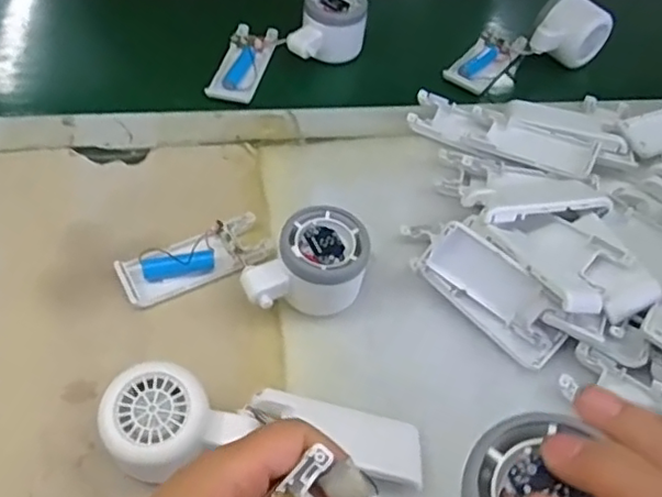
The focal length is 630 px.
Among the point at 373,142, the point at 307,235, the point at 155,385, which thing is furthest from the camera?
the point at 373,142

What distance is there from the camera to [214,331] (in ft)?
1.39

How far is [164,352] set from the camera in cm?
41.1

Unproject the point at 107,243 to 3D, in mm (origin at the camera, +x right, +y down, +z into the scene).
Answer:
(-164, -4, 461)

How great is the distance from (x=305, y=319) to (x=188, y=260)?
0.302 feet

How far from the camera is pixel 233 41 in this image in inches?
23.84

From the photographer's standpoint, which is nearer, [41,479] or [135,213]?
[41,479]

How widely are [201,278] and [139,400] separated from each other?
0.12 metres

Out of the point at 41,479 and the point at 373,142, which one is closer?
the point at 41,479

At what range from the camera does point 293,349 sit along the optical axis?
0.43 meters

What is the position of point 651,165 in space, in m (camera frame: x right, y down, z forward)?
(0.263, -0.068, 0.525)

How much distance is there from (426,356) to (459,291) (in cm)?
5.1

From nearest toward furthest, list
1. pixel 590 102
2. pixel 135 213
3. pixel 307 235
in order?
pixel 307 235
pixel 135 213
pixel 590 102

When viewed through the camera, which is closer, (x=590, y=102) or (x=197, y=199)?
(x=197, y=199)

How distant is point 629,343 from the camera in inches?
16.82

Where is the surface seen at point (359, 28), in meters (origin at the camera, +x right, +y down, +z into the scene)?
(0.027, -0.208, 0.601)

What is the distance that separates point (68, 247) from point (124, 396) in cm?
16.1

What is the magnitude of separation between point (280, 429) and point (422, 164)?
31.9cm

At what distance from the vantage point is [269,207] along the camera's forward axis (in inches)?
19.59

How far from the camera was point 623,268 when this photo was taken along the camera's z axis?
0.43 meters

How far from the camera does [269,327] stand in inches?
17.01

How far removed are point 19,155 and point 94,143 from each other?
5.9 centimetres

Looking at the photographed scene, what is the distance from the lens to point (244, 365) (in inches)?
16.36
